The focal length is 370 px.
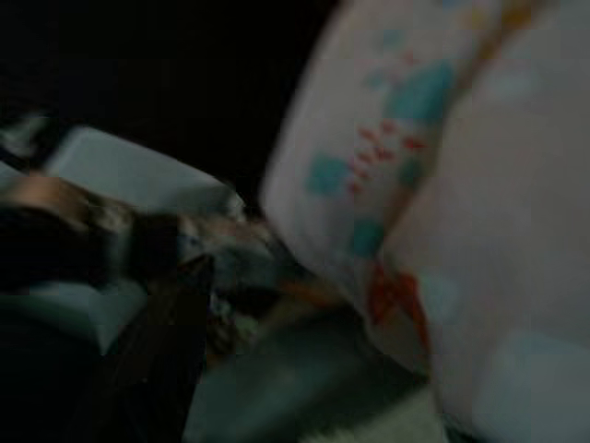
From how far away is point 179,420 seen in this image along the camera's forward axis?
8.1cm

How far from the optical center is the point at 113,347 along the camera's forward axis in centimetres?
7.8

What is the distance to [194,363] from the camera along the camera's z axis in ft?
0.297

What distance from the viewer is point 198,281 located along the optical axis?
0.333 ft
